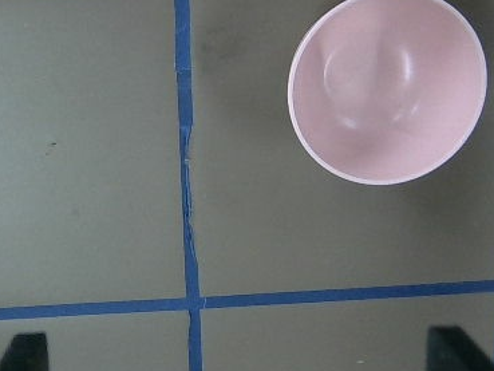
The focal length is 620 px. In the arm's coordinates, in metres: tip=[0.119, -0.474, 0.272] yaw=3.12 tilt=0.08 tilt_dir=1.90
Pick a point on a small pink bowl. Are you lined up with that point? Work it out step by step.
Small pink bowl: pixel (387, 86)
Going straight down, the gripper lands at: (196, 132)
Gap right in the picture ~ 0.130 m
Gap up in the picture ~ 0.029 m
Picture right, in the arm's axes = (cos(yaw), sin(yaw)) = (cos(3.12), sin(3.12)) = (-1.000, 0.022)
Picture up, in the arm's axes = (-sin(yaw), cos(yaw)) = (-0.022, -1.000)
Move = gap right * picture right + gap up * picture up = 0.130 * (-1.000, 0.022) + 0.029 * (-0.022, -1.000) = (-0.131, -0.026) m
New position = tip + move = (0.119, -0.474) + (-0.131, -0.026) = (-0.012, -0.500) m
Length of the move = sqrt((-0.131)**2 + (-0.026)**2) = 0.134 m
Lined up (within 0.02 m)? 0.134 >= 0.02, so no
